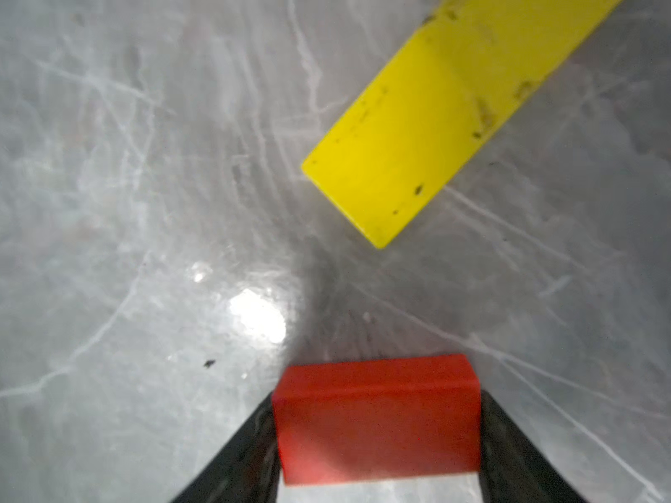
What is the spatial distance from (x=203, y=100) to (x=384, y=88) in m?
0.051

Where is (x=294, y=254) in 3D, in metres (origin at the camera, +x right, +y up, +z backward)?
(-0.012, -0.001, -0.088)

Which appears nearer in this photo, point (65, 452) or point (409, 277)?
point (409, 277)

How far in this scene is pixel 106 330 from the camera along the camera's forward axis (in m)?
0.099

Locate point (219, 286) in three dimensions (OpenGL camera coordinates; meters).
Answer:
(-0.035, -0.010, -0.092)

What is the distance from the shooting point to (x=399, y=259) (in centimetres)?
8.5

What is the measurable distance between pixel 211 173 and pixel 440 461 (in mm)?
103

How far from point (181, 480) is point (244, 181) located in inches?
3.96

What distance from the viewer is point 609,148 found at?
7.4 cm

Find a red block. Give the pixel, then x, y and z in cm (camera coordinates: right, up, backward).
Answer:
(376,436), at (1.2, -4.9, -8.0)

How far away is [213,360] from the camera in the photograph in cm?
9.7

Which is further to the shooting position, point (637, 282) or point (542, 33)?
point (637, 282)

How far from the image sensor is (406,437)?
8.0 centimetres

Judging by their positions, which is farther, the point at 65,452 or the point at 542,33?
the point at 65,452

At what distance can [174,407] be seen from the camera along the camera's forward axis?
0.334 ft

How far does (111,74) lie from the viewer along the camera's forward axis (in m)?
0.083

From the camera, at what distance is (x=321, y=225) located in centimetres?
8.5

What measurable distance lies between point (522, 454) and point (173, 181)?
0.372 ft
